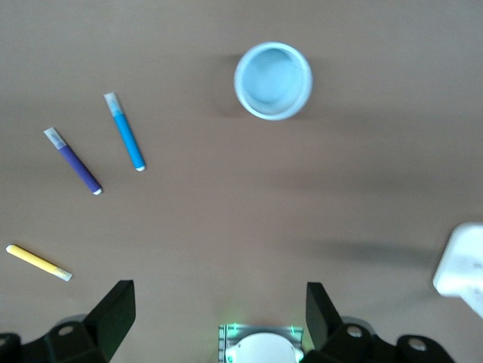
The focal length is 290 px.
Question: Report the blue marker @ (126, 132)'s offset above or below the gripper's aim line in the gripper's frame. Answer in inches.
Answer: up by 4.1 inches

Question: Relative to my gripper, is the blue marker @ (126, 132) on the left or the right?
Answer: left

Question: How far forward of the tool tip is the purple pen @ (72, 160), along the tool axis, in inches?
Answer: 13.6 inches

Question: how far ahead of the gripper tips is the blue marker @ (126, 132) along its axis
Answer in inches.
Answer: 12.9 inches

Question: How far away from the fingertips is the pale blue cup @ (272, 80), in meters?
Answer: 0.356 meters

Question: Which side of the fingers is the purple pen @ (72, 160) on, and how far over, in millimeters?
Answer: left by 278 millimeters

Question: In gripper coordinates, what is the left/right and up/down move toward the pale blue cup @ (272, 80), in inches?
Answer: right by 2.3 inches; up by 7.1 inches

